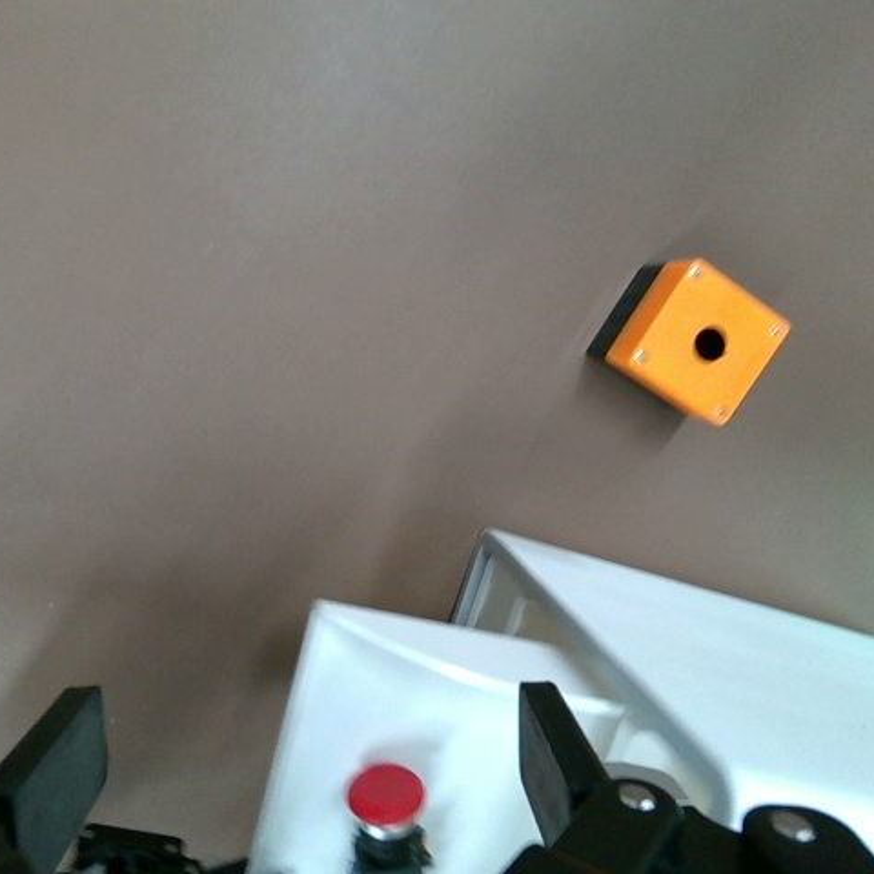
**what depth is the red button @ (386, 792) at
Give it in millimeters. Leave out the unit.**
304

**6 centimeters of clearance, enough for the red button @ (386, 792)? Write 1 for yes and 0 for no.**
1

